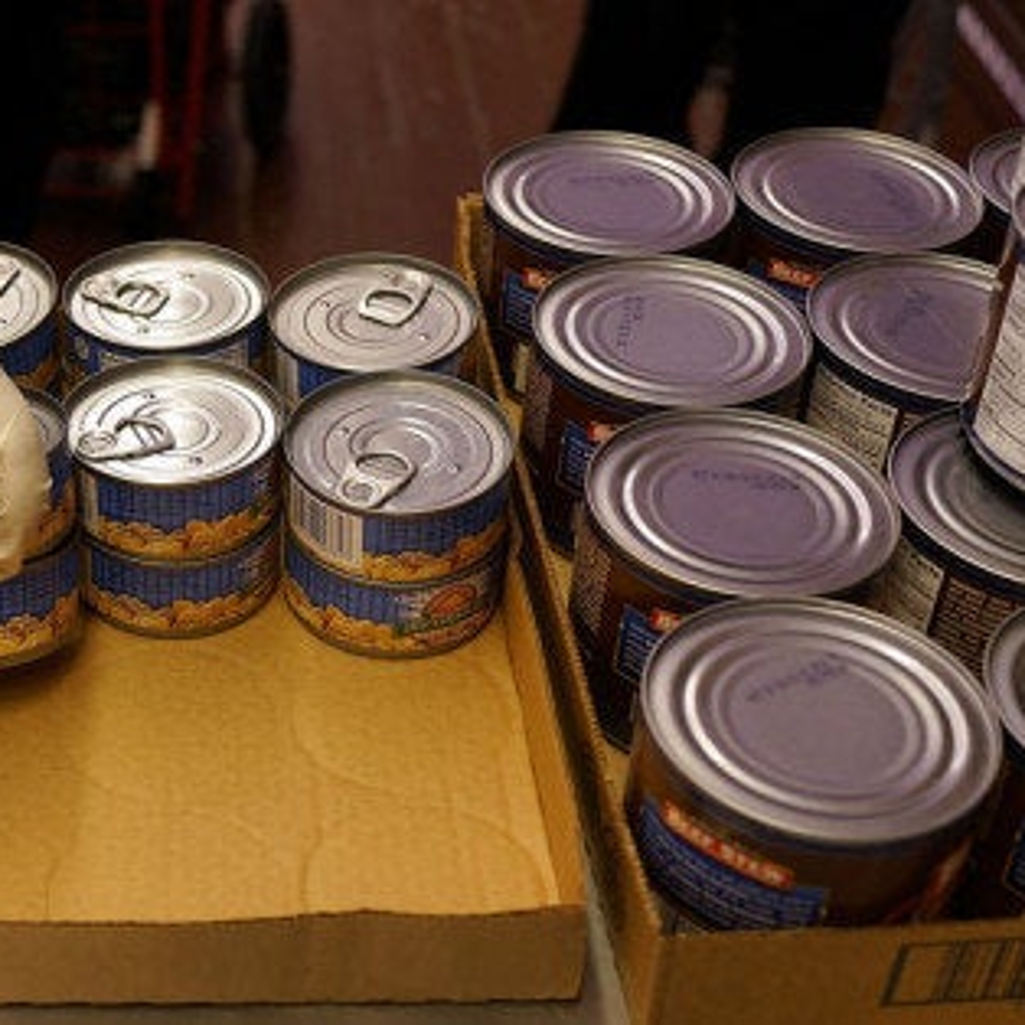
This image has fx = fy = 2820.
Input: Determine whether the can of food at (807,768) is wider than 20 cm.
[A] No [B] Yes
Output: A
